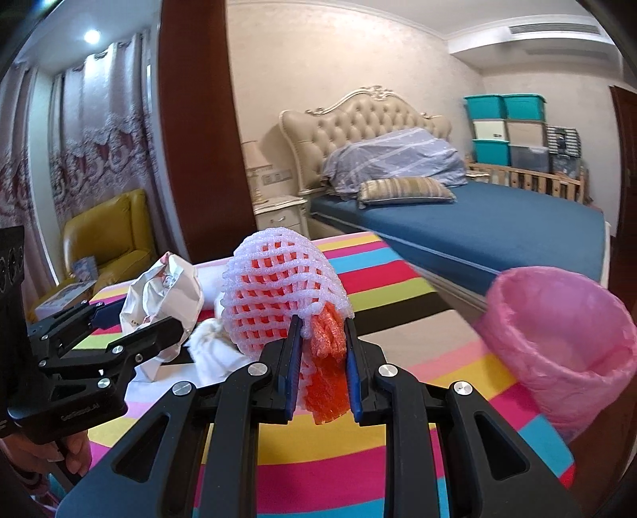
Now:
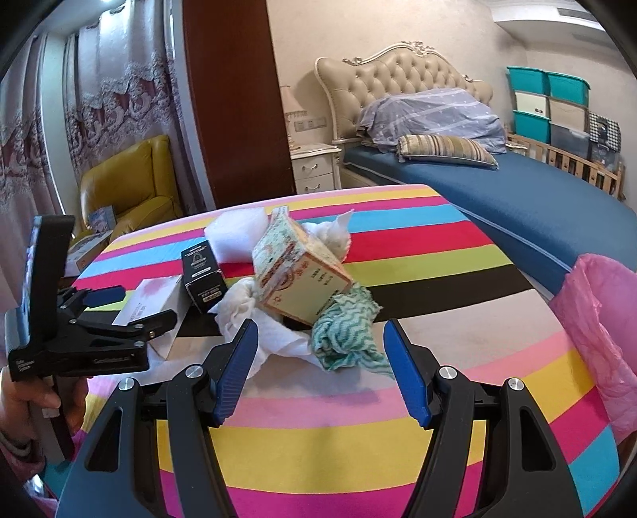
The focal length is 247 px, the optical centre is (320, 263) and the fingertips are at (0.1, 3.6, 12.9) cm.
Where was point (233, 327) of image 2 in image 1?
[200, 353]
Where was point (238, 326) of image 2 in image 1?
[204, 353]
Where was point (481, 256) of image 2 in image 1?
[408, 288]
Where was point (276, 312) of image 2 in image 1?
[232, 341]
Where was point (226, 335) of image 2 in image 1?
[197, 361]
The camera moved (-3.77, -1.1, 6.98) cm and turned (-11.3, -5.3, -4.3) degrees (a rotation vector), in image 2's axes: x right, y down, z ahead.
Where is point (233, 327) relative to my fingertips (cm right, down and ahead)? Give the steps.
In image 1: (200, 353)
Lens distortion: too large to triangulate
Depth by eye ~ 16.7 cm
Right of the camera ~ -6.3 cm
Down from the camera ~ 4.6 cm
From the fingertips = (right, down, depth) - fingertips = (-6.3, 4.6, 16.7) - (0.1, 3.6, 12.9) = (-6.4, 1.0, 3.8) cm
Between the fingers? no
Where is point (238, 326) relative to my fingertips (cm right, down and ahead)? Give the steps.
In image 1: (204, 353)
Lens distortion: too large to triangulate
Depth by eye ~ 16.5 cm
Right of the camera ~ -5.9 cm
Down from the camera ~ 4.5 cm
From the fingertips = (right, down, depth) - fingertips = (-5.9, 4.5, 16.5) - (0.1, 3.6, 12.9) = (-6.0, 0.9, 3.6) cm
Between the fingers? no
